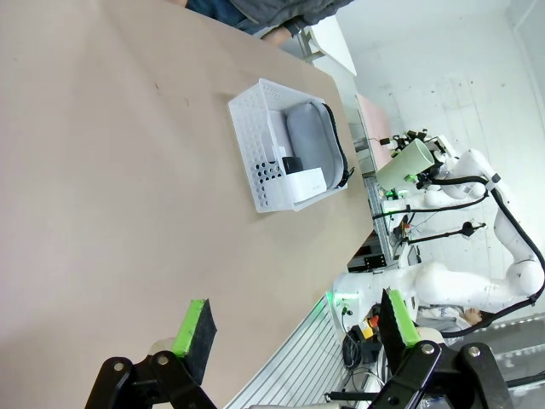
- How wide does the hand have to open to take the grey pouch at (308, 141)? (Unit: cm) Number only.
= 9.8
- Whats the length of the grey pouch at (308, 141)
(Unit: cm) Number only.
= 19.0
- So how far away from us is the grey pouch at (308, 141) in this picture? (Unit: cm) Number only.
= 63.2
